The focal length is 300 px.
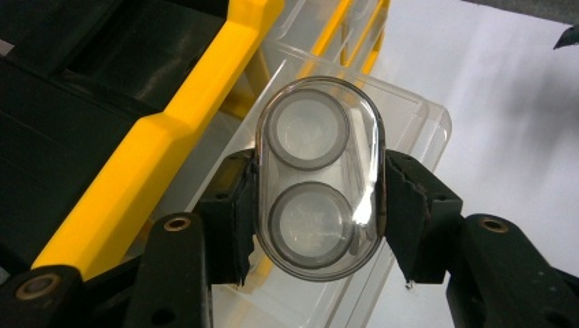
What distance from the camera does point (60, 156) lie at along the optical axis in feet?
0.364

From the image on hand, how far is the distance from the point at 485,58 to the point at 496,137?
0.136 metres

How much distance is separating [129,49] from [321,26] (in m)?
0.147

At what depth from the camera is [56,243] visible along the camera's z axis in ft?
0.318

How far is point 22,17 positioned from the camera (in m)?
0.142

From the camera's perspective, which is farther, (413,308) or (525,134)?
(525,134)

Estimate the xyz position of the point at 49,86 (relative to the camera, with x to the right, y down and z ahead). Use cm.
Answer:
(-10.1, -3.3, 12.4)

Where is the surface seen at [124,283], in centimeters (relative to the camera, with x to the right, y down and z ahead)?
(-3.8, 2.7, 6.7)

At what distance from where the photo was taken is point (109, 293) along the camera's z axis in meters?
0.065

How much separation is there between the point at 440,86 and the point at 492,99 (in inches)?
2.92

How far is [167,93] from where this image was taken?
0.124 metres

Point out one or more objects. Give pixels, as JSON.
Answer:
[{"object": "clear oval plastic case", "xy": [318, 178]}]

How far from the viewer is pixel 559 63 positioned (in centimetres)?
44.1

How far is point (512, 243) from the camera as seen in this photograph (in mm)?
63

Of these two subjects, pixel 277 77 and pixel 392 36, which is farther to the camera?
pixel 392 36

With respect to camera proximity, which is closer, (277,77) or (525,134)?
(277,77)

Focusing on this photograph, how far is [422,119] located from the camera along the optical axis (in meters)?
0.119

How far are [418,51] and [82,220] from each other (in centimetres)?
51.0
